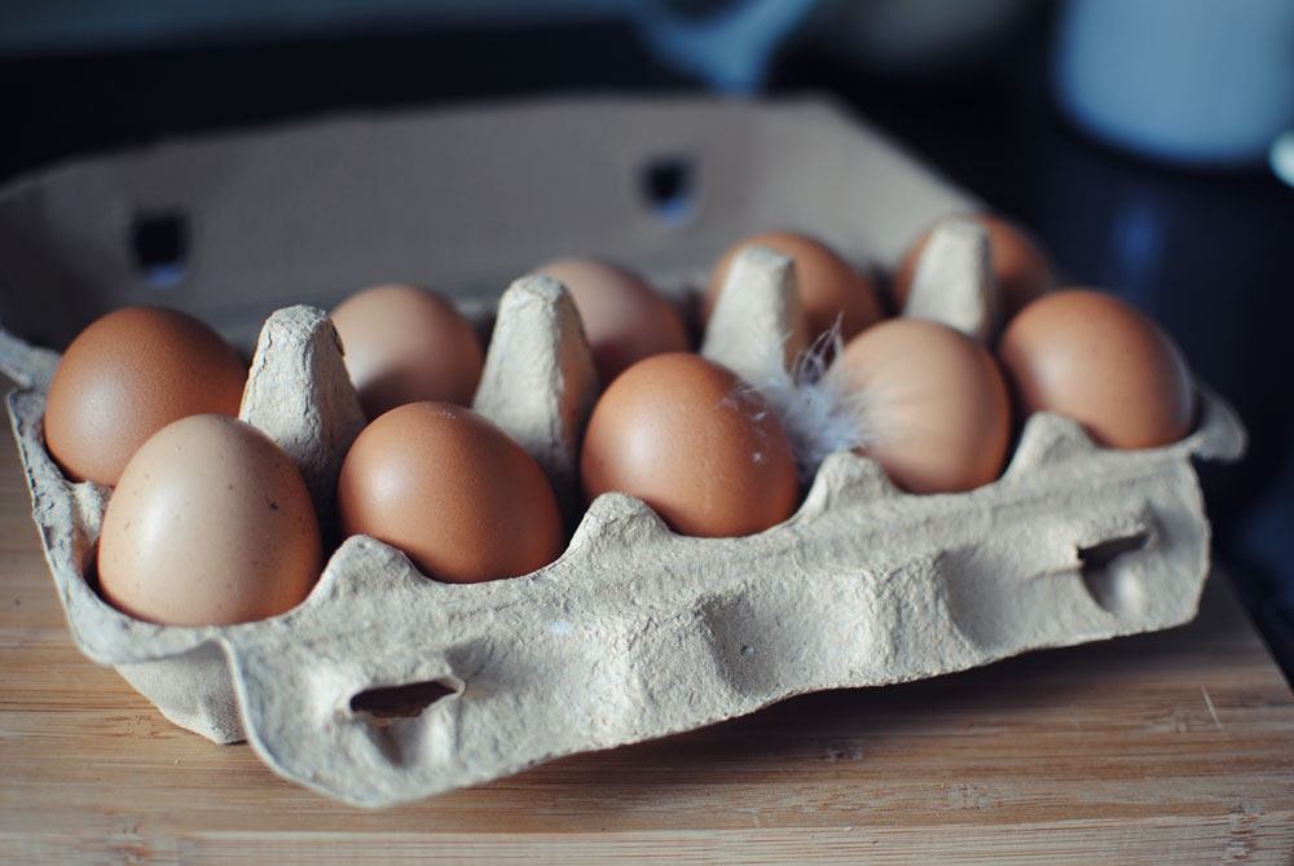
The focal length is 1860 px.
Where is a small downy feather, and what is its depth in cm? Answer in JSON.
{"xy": [814, 401], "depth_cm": 40.9}
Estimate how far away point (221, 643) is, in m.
0.348
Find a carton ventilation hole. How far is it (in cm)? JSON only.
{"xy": [403, 698], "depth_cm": 37.9}
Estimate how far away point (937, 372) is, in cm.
40.4
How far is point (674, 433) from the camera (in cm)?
38.2
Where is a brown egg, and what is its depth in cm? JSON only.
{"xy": [450, 493], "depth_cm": 36.5}
